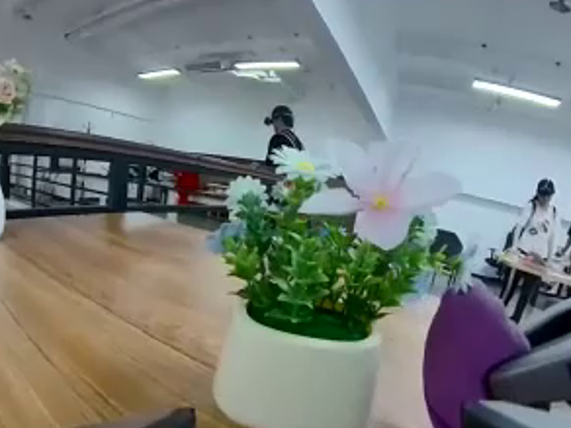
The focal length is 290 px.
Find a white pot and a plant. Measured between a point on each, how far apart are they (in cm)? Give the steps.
White pot: at (278, 382), depth ≈ 18.0 cm
Plant: at (321, 274), depth ≈ 17.7 cm
Difference across the image ≈ 7.5 cm
Depth difference = 18.0 − 17.7 = 0.3 cm
Straight-line distance = √(difference across the image² + depth difference²) = √(7.5² + 0.3²) = 7.5 cm
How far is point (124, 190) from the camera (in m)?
0.912
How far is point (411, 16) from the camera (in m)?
2.938
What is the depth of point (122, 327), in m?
0.266
